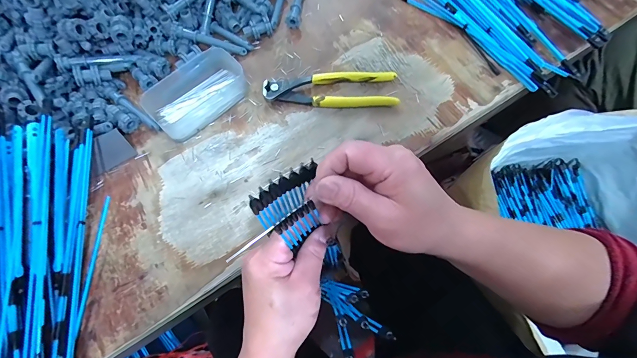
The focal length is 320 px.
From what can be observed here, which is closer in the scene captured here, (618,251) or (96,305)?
(618,251)

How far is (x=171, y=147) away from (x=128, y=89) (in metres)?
0.12

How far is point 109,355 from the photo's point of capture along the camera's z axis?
0.30 meters

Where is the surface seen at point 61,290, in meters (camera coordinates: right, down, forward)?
(-0.240, 0.105, 0.299)

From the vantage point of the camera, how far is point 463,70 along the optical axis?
0.41 metres

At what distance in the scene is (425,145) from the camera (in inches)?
14.61

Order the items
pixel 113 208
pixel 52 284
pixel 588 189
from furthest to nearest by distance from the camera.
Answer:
pixel 588 189 > pixel 113 208 > pixel 52 284

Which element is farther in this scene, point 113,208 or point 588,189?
point 588,189

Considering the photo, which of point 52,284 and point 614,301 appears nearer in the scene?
point 614,301

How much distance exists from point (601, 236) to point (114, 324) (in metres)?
0.44

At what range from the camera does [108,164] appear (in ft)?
1.24

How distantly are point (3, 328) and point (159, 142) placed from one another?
0.22 metres

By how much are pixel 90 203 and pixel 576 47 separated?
2.062ft

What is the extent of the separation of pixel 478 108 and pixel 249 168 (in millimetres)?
285

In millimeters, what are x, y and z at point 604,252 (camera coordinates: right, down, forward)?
(220, 56, 245)

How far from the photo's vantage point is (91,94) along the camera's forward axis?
1.320 feet

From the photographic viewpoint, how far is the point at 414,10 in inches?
18.16

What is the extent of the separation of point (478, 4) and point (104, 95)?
0.52m

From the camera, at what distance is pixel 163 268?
329mm

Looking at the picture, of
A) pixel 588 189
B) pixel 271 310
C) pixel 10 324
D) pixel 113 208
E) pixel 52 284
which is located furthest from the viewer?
pixel 588 189

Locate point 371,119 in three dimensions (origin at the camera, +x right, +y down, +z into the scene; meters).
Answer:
(0.065, -0.073, 0.389)

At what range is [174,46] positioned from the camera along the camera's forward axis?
1.409 ft

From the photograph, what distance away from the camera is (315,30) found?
17.83 inches
